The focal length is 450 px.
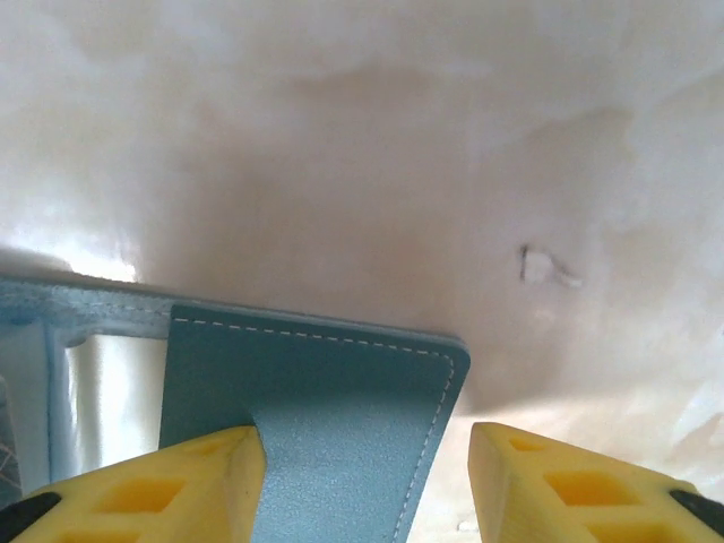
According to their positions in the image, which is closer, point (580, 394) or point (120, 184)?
point (120, 184)

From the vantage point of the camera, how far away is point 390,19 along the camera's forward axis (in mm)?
65

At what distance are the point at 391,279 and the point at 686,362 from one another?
77 mm

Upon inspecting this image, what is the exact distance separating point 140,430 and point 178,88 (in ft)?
0.219

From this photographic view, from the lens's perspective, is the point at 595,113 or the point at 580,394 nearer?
the point at 595,113

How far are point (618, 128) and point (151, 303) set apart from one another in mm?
87

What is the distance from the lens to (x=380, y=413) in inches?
3.62

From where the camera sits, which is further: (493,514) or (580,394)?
(580,394)

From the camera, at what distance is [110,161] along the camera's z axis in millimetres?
68

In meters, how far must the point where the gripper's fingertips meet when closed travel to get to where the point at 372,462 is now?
0.007

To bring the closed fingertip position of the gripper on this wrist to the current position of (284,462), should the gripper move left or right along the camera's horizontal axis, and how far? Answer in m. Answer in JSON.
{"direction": "left", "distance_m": 0.017}

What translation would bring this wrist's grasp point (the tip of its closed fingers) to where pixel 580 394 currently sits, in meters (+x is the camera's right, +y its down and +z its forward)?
(0.051, -0.008, 0.011)

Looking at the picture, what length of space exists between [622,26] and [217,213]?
0.234 ft

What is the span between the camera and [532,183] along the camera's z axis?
79 mm

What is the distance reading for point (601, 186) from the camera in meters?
0.081

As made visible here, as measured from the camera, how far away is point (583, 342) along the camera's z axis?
9.7cm

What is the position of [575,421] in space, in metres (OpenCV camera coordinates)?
(0.052, 0.035, 0.108)

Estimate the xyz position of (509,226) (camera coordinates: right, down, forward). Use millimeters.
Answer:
(27, -9, 82)

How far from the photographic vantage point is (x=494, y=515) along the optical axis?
0.251 feet

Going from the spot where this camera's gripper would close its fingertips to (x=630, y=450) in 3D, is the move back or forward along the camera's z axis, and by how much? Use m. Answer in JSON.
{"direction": "forward", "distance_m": 0.023}

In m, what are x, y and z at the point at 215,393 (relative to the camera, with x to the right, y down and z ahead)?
(-0.028, 0.023, 0.086)

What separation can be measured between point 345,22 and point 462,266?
1.80 inches

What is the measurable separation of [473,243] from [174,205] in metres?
0.052

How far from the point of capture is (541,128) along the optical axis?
0.075 m

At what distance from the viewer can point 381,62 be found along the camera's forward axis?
6.7 cm
